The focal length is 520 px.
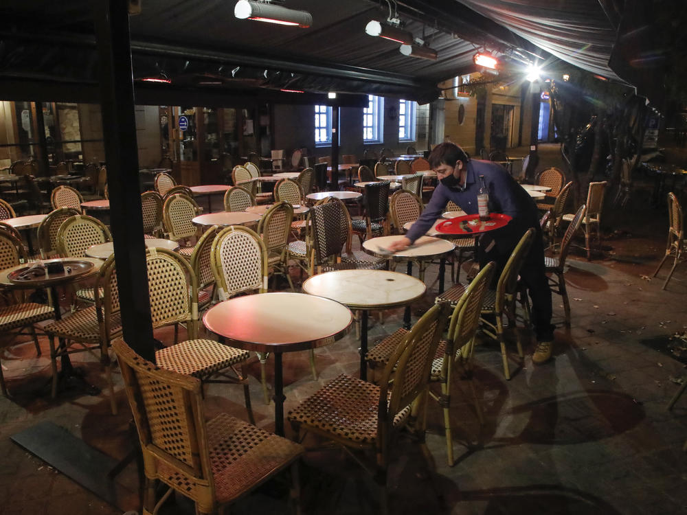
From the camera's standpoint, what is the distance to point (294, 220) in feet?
22.3

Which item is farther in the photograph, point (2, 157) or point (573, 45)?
point (2, 157)

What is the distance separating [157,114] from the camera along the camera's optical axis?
1402 cm

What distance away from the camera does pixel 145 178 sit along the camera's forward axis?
12.7 meters

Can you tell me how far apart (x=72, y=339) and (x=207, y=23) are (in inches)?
133

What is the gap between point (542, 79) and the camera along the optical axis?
389 inches

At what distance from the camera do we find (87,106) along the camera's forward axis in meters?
12.6

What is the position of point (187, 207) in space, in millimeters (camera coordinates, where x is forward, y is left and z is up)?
(5723, 1721, 558)

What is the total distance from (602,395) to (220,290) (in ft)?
8.50

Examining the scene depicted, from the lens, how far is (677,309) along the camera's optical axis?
4.99m

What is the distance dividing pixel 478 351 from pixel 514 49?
618 cm

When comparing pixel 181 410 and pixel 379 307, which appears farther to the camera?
pixel 379 307

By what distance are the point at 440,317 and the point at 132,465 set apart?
5.91 feet

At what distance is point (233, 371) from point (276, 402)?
4.03 feet

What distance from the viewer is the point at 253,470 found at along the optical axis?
1.87 metres

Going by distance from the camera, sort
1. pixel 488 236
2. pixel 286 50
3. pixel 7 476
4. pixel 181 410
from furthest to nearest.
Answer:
pixel 286 50, pixel 488 236, pixel 7 476, pixel 181 410

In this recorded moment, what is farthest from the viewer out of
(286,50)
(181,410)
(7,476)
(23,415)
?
(286,50)

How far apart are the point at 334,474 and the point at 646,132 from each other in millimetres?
18676

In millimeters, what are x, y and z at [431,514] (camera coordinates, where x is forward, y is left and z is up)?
(2328, -397, -1157)

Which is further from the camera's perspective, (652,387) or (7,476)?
(652,387)

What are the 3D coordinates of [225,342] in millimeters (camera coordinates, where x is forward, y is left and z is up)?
(2223, 506, -364)

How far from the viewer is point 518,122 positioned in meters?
28.7

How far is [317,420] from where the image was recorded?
218 cm
